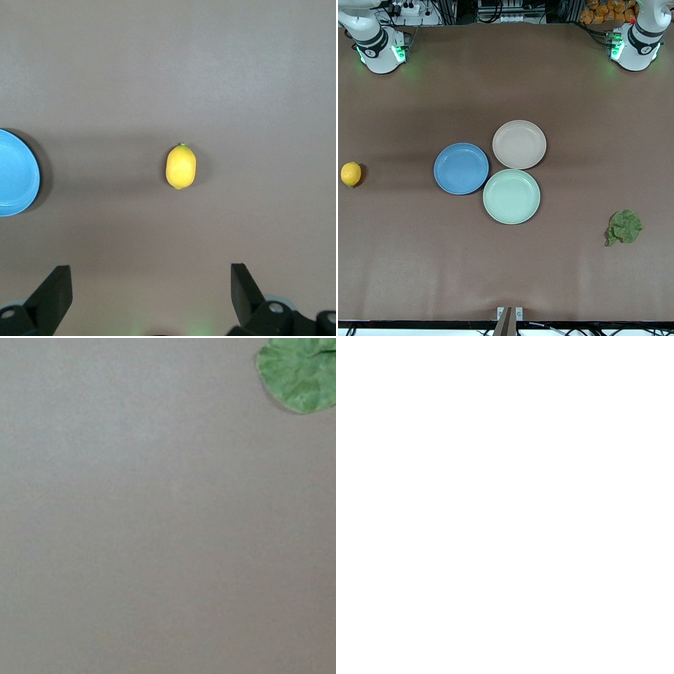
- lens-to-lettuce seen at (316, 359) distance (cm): 61.6
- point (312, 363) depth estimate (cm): 61.8
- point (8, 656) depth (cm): 73.8
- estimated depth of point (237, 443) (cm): 65.0
